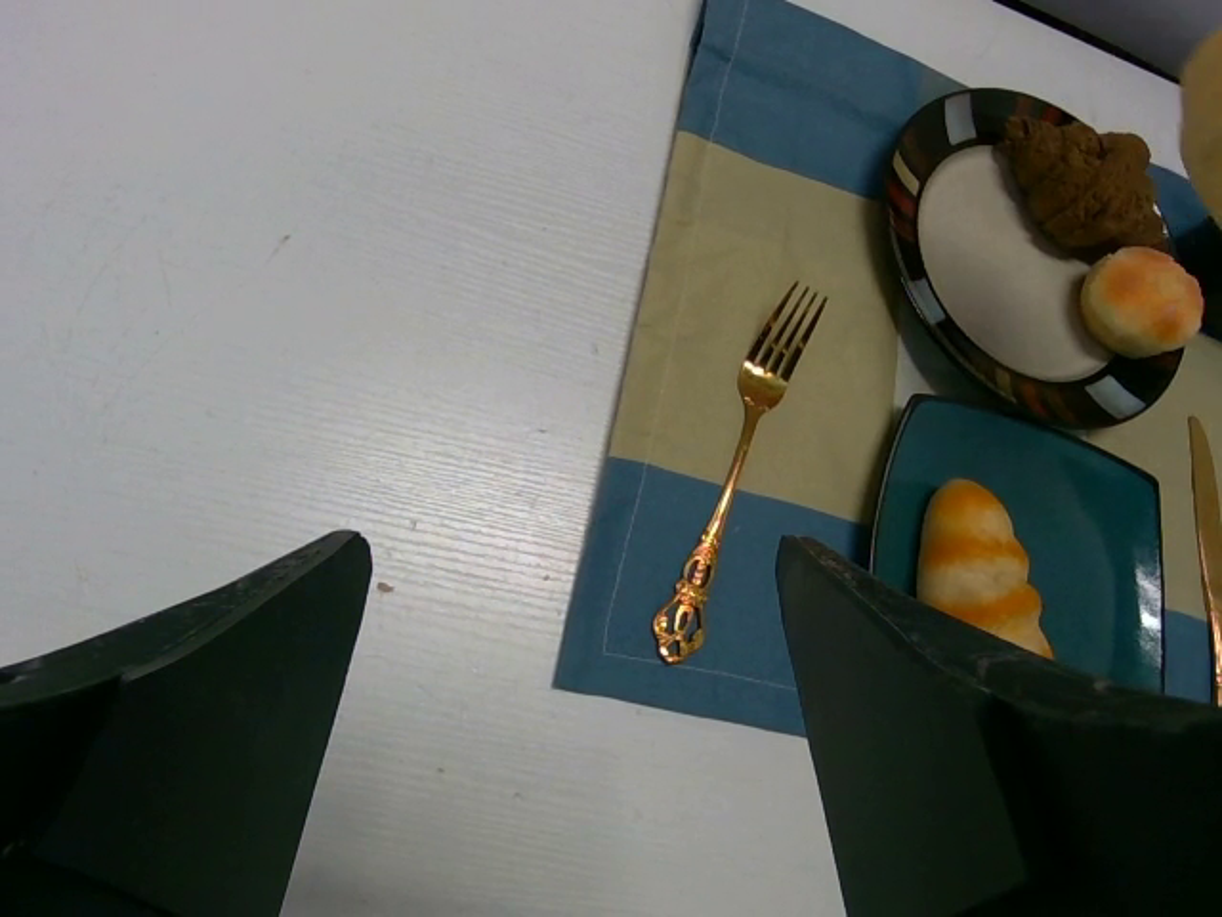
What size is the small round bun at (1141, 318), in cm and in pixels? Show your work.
Actual size ~ 6.7 cm
Edges: (1141, 247), (1141, 358)
Apparent size = 358 - 247 = 111 px
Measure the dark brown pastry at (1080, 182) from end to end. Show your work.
Actual size ~ 8.4 cm
Edges: (1074, 120), (1089, 259)
Apparent size = sqrt((1089 - 1074)**2 + (259 - 120)**2) = 140 px
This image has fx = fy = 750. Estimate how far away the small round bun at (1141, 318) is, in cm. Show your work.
Depth = focal length * actual size / apparent size = 750 * 6.7 / 111 = 45.3 cm
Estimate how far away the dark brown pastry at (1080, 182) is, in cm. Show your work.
Depth = focal length * actual size / apparent size = 750 * 8.4 / 140 = 45.0 cm
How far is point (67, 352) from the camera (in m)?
0.311
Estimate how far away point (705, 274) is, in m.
0.401
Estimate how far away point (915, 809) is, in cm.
8.5
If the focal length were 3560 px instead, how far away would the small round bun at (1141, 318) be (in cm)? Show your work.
Depth = focal length * actual size / apparent size = 3560 * 6.7 / 111 = 214.9 cm
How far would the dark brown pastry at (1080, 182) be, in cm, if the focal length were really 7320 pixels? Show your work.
Depth = focal length * actual size / apparent size = 7320 * 8.4 / 140 = 439.2 cm
